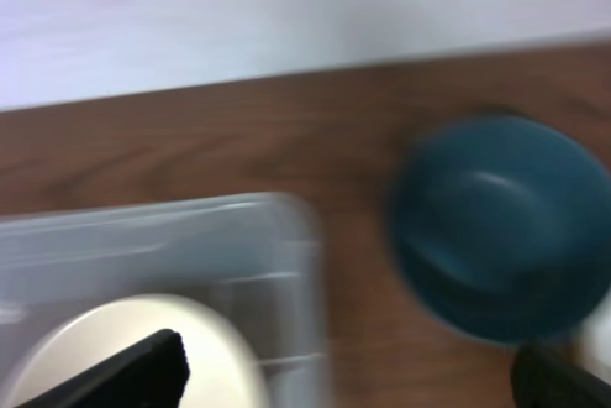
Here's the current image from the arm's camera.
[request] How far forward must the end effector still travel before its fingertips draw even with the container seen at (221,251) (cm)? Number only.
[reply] 23.4
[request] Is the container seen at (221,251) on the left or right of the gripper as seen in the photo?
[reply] left
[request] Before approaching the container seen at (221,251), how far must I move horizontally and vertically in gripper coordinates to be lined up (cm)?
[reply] left by 10.8, down by 9.8
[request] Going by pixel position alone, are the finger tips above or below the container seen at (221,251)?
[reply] below
